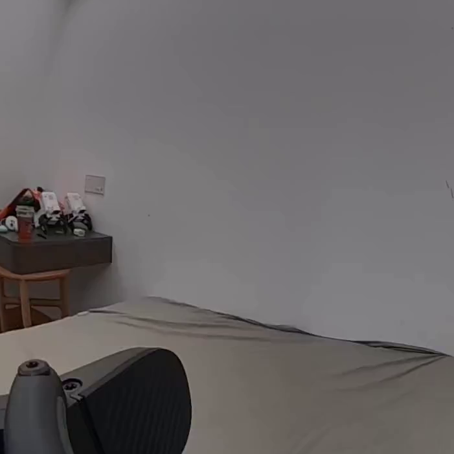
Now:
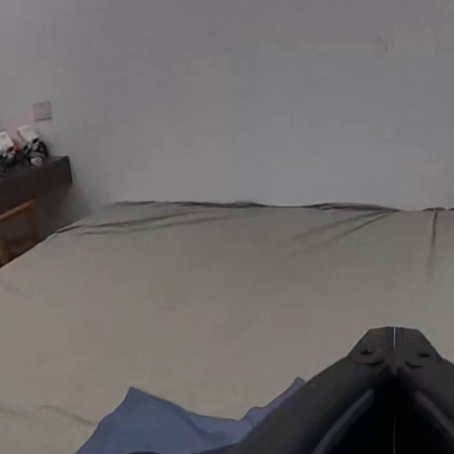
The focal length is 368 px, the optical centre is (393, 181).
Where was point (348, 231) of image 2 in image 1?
[398, 373]
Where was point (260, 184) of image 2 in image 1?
[308, 312]
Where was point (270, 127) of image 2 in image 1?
[327, 258]
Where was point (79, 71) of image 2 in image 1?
[139, 158]
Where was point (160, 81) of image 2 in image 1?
[221, 190]
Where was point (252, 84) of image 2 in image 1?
[315, 213]
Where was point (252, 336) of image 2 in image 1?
out of view
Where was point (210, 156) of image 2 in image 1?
[260, 275]
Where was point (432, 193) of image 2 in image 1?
out of view
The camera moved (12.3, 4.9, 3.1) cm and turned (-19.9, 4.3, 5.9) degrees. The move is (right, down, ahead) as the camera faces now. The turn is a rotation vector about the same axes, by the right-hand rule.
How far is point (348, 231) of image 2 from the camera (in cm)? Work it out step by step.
Match in image 1: (398, 373)
Lens distortion: too large to triangulate
Depth by eye ≈ 124.1 cm
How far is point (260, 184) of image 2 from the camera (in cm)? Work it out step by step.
Match in image 1: (308, 312)
Lens distortion: too large to triangulate
Depth by eye ≈ 144.5 cm
